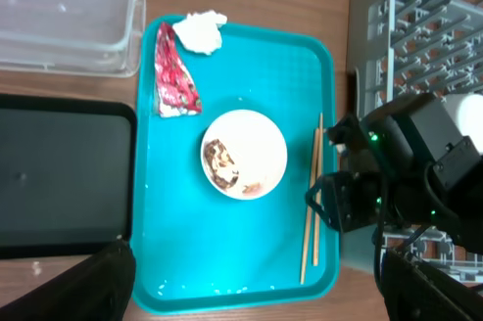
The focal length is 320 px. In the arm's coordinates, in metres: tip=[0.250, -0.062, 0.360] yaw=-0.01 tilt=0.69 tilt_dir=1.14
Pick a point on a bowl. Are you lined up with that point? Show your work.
Bowl: pixel (244, 146)
Going straight down, the gripper lands at: (172, 211)
Error right in the picture ≈ 0.095 m
Error up in the picture ≈ 0.094 m
Picture right, in the arm's axes = (cos(yaw), sin(yaw)) = (cos(-0.01), sin(-0.01)) = (1.000, -0.010)
Picture up, in the arm's axes = (-sin(yaw), cos(yaw)) = (0.010, 1.000)
Move = error right × picture right + error up × picture up = 0.095 × (1.000, -0.010) + 0.094 × (0.010, 1.000) = (0.096, 0.093) m
New position = tip + move = (0.250, -0.062) + (0.096, 0.093) = (0.346, 0.031) m
Distance to move = √(0.096² + 0.093²) = 0.134 m
Lined up (within 0.02 m)? 0.134 ≥ 0.02, so no
